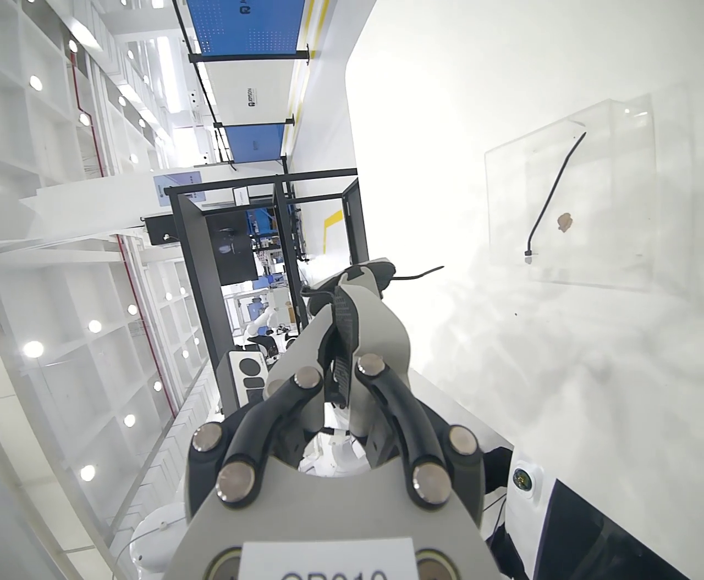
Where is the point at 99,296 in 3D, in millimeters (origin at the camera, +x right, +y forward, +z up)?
(-3305, 3366, -44)

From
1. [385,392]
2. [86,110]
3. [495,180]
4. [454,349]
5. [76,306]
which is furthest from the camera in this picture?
[86,110]

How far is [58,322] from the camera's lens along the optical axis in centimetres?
269.2

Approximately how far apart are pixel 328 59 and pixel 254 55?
870 millimetres

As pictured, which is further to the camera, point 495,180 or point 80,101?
point 80,101

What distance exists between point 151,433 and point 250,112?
4788 millimetres

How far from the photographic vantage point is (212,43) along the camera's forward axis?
2.263 metres

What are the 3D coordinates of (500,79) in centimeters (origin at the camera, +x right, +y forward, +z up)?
(13.9, 22.2, 19.4)

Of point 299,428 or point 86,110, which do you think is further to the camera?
point 86,110

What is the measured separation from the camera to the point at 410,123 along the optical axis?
0.367 metres

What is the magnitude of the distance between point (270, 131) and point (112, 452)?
485.8cm

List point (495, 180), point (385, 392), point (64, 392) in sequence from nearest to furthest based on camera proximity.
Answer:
point (385, 392), point (495, 180), point (64, 392)

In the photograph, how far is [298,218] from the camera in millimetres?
4582

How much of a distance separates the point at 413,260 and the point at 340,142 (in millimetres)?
2294

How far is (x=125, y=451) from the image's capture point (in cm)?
315.9

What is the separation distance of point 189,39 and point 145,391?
447.2cm

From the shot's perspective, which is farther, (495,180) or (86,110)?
(86,110)

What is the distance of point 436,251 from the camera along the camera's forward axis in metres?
0.368

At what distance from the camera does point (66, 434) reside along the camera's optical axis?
2.478 meters

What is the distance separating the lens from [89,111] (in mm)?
3341

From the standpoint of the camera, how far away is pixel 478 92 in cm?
24.8

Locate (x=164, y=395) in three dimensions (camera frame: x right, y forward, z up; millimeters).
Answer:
(-2857, 4054, -1613)

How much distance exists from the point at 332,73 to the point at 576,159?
274.3 cm
